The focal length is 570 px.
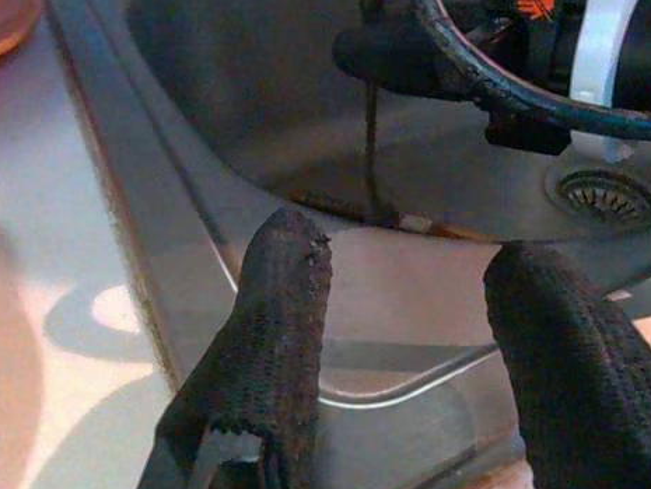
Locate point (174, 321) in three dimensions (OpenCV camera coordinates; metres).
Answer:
(-0.034, 0.017, 0.130)

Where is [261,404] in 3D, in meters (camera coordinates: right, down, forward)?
(-0.007, 0.018, 0.064)

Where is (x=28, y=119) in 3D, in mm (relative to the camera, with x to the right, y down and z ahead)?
(-109, -46, 212)

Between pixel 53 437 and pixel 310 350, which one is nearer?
pixel 310 350

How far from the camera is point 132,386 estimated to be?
0.397 feet

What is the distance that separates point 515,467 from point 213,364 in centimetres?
6.1

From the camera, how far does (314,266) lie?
9.6cm

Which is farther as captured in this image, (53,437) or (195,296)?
(195,296)

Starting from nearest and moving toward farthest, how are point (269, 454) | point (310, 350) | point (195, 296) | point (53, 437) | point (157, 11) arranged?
point (269, 454) < point (310, 350) < point (53, 437) < point (195, 296) < point (157, 11)

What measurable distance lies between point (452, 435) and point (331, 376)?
26mm

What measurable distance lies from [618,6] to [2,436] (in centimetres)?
18.9

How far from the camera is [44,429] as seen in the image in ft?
0.38

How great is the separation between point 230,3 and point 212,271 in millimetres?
305

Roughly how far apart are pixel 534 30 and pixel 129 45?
0.595 ft

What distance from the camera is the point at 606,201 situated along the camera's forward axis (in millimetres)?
482

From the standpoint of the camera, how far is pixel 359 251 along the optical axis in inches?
5.63

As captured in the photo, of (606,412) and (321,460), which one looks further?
(321,460)

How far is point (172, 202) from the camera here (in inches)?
6.48

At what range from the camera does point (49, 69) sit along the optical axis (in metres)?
0.24

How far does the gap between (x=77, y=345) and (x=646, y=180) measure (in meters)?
0.51

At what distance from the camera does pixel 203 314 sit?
13.0cm

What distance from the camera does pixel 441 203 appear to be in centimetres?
46.7

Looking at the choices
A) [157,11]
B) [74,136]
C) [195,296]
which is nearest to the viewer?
[195,296]
